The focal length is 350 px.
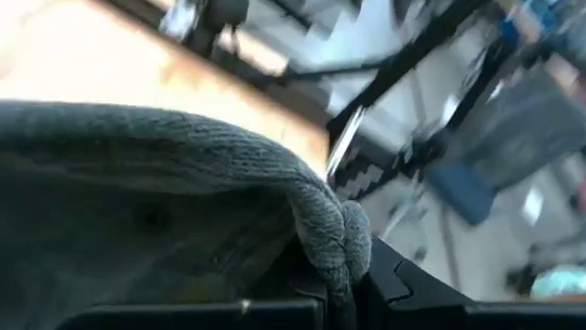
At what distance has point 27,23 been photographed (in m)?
0.55

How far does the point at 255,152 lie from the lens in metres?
0.08

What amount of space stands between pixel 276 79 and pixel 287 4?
0.33m

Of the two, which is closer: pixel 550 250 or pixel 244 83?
pixel 244 83

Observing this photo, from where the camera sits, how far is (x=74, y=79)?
0.55m

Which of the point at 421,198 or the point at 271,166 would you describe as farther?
the point at 421,198

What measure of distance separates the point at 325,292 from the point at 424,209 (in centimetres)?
259.9

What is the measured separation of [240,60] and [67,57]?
0.35 metres

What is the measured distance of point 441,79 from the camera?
4.41 m

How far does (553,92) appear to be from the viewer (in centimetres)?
191.7

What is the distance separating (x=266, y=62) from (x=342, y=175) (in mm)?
363

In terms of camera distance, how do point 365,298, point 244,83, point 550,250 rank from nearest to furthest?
point 365,298 < point 244,83 < point 550,250

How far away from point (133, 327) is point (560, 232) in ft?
13.40

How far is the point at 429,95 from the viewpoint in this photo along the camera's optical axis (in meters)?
3.87

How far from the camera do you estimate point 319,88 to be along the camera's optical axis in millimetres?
938

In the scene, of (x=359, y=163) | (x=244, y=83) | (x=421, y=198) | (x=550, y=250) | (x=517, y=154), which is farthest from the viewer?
(x=550, y=250)

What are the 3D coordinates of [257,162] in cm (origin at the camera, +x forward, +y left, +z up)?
(7.8, 0.8, 0.0)

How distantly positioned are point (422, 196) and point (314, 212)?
2.61 metres

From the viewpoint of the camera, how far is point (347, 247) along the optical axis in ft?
0.25

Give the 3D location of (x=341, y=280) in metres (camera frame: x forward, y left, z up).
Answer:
(0.072, -0.010, -0.024)

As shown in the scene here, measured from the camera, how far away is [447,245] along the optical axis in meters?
2.48

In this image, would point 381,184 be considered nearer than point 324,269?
No

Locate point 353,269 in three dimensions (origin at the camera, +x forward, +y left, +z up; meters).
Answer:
(0.074, -0.013, -0.022)
